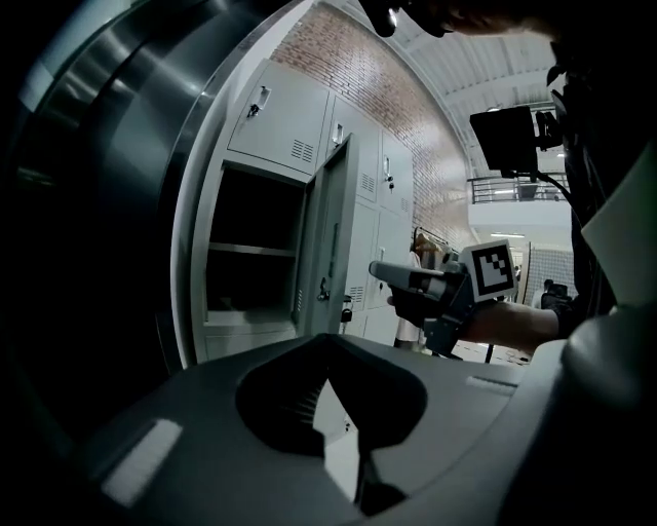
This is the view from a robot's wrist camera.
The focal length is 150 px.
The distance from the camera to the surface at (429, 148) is 200.6 cm.
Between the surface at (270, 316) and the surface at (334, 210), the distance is 36.9 cm.
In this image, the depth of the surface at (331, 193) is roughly 28.7 cm.
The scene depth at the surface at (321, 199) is 31.2 cm.
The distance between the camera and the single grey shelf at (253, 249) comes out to 39.7 cm.
